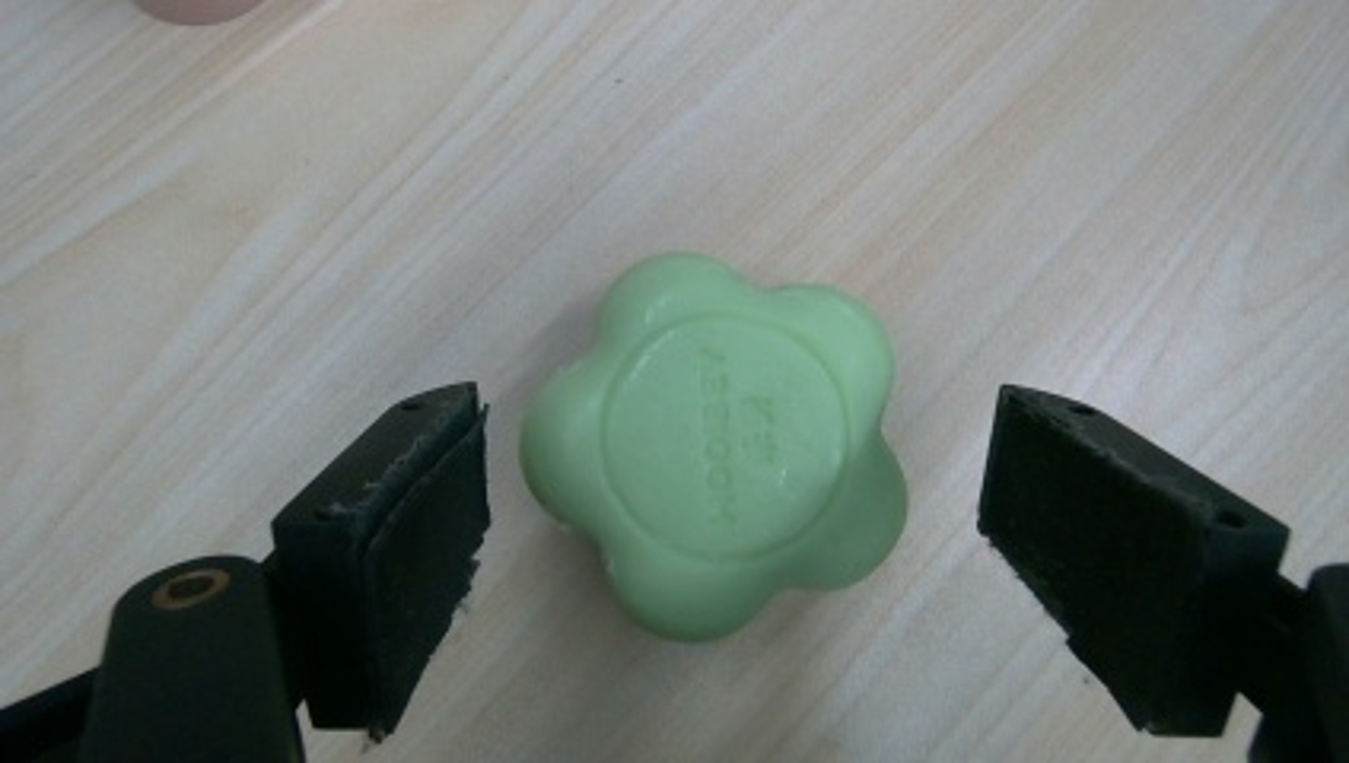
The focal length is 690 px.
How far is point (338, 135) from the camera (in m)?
0.151
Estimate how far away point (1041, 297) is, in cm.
14.7
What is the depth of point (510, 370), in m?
0.143
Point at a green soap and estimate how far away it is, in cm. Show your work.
Location: (711, 459)
Opposite edges: (543, 504), (891, 363)
Span in the image = √((891 - 543)² + (504 - 363)²) = 375 px
Physical span ≈ 6.0 cm
Distance = focal length × physical span / span in the image = 690 × 6.0 / 375 = 11.0 cm
